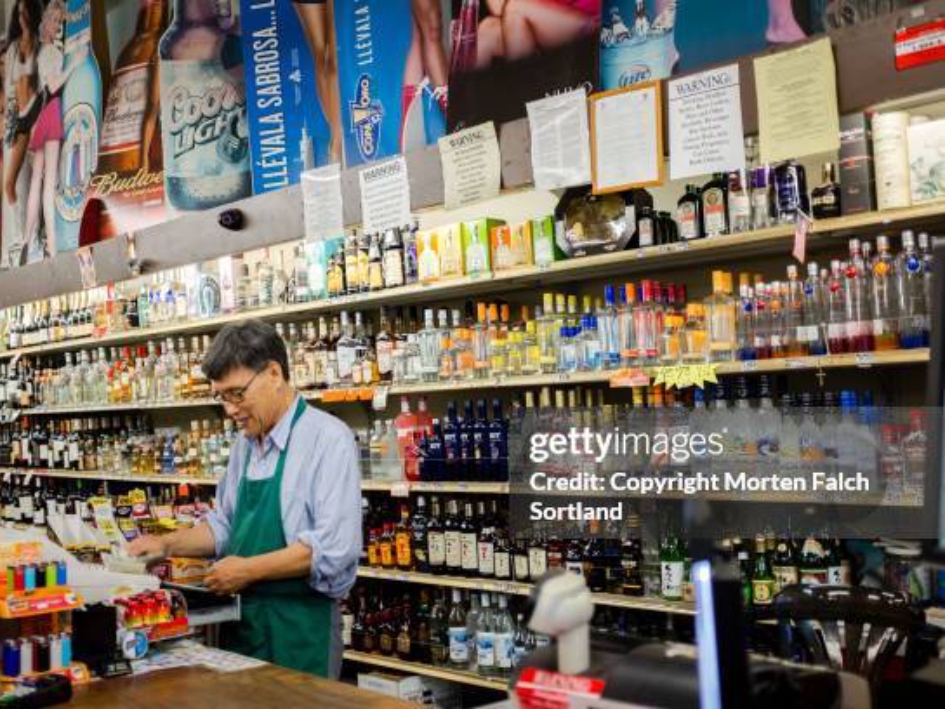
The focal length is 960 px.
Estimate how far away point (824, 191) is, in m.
3.176
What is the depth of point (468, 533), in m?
4.277
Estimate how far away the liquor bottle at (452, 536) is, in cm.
434.4
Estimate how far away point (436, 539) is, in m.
4.398
